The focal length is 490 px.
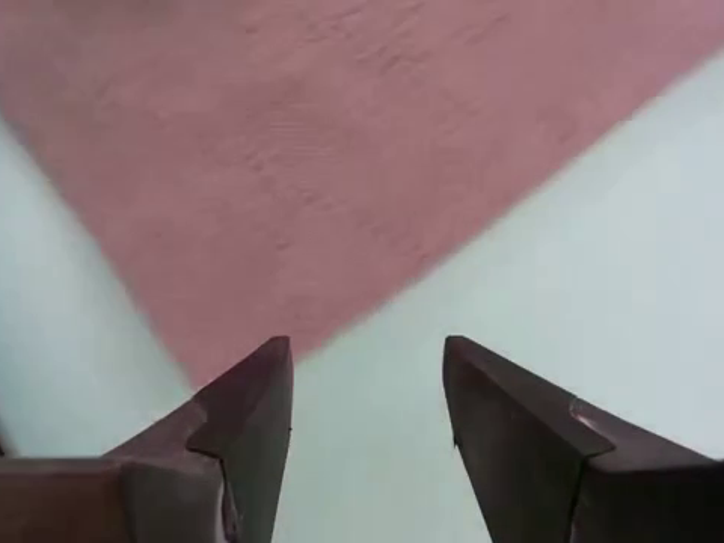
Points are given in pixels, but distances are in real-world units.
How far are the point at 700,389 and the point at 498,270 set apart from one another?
0.10 m

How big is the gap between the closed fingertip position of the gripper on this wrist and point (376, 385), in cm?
9.5

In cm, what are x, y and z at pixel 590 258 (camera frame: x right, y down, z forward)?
(9.5, -0.5, 21.1)

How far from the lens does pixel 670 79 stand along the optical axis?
0.22 metres

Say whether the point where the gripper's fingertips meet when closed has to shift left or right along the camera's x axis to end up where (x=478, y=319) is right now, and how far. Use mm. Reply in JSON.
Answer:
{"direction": "right", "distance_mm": 47}

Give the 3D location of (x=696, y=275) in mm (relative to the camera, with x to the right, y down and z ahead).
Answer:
(139, 2, 214)

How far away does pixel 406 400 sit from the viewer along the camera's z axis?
0.20m

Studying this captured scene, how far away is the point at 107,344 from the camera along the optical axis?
0.19m

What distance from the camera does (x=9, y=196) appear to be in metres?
0.19

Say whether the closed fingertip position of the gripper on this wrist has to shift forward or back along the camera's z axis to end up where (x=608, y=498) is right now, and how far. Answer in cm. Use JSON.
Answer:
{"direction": "back", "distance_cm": 5.4}

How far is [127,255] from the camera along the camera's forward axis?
19.4cm

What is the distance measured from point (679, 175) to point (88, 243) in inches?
9.87

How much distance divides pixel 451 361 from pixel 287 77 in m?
0.15

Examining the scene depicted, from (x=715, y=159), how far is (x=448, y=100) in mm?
117

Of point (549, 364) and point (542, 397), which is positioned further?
point (549, 364)

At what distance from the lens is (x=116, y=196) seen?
0.641 feet

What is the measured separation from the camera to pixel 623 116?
0.22 metres

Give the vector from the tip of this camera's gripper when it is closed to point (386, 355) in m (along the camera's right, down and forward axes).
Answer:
(0.009, 0.014, 0.092)

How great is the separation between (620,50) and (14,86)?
0.26 meters

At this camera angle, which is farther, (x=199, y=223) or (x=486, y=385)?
(x=199, y=223)

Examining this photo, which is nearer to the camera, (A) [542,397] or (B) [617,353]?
(A) [542,397]

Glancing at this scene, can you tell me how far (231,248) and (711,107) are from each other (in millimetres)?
214

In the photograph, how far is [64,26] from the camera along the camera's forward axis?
198mm

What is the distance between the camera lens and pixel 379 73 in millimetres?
209

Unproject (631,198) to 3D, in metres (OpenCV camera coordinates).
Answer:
(0.113, -0.031, 0.215)
